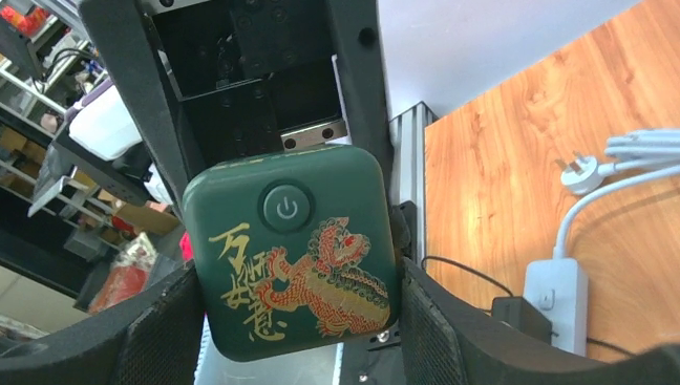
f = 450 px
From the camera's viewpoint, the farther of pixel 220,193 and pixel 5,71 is pixel 5,71.
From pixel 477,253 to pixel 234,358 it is 40.6 cm.
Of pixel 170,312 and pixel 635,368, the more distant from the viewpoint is pixel 170,312.
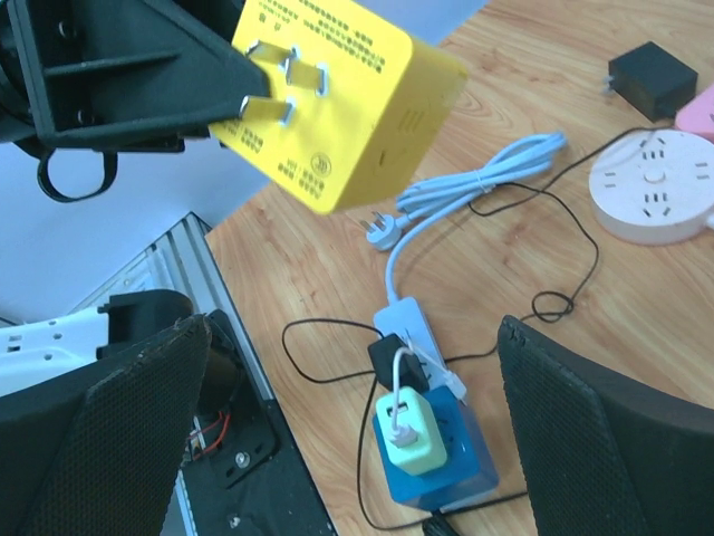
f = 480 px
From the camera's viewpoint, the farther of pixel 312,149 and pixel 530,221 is pixel 530,221.
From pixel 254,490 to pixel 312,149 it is 38.0 cm.
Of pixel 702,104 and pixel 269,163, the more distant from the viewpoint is pixel 702,104.
